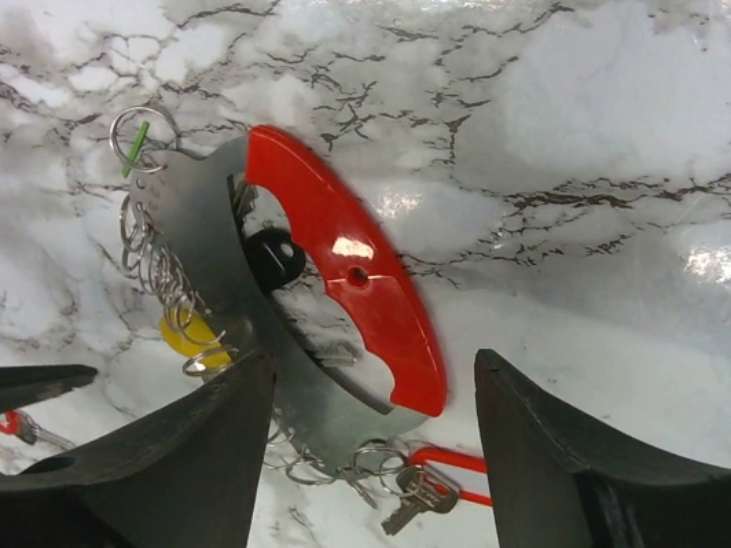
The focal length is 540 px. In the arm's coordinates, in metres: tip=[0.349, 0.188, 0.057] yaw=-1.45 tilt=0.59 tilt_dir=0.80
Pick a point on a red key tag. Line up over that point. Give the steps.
Red key tag: pixel (432, 458)
Going straight down, the gripper lands at: (422, 302)
Error right in the picture: about 0.004 m
Error up in the picture: about -0.068 m
Picture right, in the arm's axes = (cos(yaw), sin(yaw)) = (cos(-1.45), sin(-1.45)) = (0.121, -0.993)
Picture up, in the arm's axes = (-sin(yaw), cos(yaw)) = (0.993, 0.121)
Move = error right * picture right + error up * picture up = 0.004 * (0.121, -0.993) + (-0.068) * (0.993, 0.121) = (-0.067, -0.012) m
Goal = tip + move = (0.349, 0.188) + (-0.067, -0.012) = (0.282, 0.176) m
Length of the move = sqrt((-0.067)^2 + (-0.012)^2) = 0.068 m
Lined up to begin with (within 0.02 m)? 0.068 >= 0.02, so no
